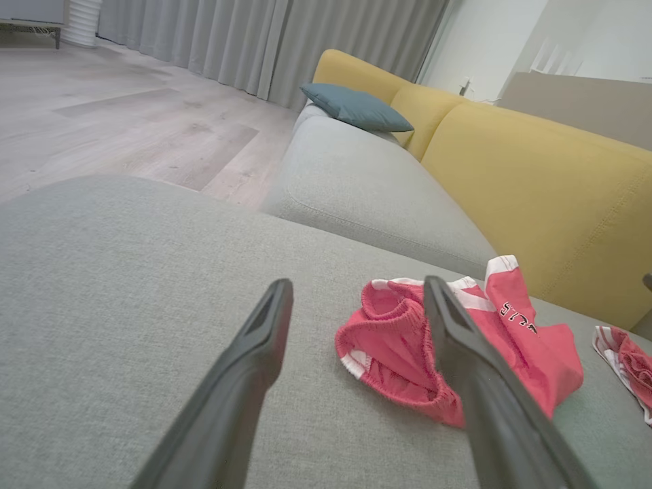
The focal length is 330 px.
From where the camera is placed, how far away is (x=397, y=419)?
0.746 ft

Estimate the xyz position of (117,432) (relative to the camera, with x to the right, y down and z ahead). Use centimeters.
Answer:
(-11.1, 10.0, 17.7)

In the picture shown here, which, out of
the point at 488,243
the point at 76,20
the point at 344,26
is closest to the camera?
the point at 488,243

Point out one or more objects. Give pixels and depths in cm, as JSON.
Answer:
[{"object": "blue pillow", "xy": [356, 105], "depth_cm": 166.5}]

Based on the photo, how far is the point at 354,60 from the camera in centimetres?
270.2

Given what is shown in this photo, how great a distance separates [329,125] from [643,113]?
1.018 m

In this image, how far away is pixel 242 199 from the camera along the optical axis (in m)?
1.340

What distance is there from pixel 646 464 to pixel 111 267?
1.645 feet

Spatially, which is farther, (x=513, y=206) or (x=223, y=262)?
(x=513, y=206)

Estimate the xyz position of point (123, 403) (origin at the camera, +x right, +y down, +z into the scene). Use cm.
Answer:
(-11.5, 9.0, 19.0)

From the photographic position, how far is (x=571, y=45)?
1558 mm

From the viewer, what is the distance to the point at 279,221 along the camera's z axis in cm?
47.8

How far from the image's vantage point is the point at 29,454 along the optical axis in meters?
0.158

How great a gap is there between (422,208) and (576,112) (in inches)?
35.02

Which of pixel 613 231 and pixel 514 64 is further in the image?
pixel 514 64

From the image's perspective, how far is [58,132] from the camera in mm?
1309

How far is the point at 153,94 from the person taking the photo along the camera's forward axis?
2228 millimetres

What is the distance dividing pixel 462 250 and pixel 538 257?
18.5 cm
